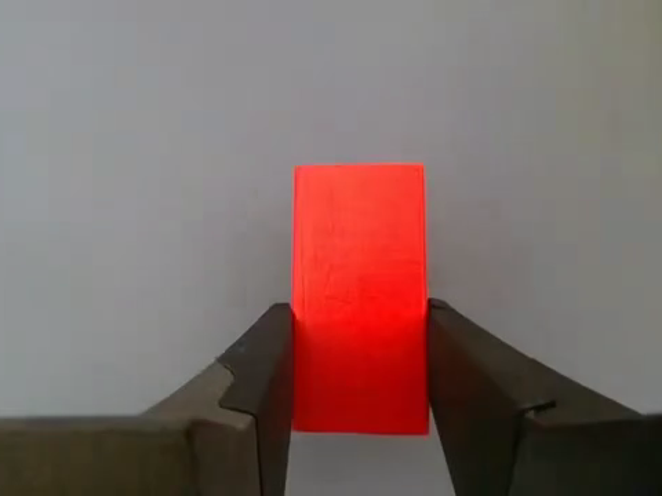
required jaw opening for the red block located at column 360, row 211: 3.2 centimeters
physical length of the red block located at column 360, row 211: 6.4 centimeters
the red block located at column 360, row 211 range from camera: 11.1 centimeters
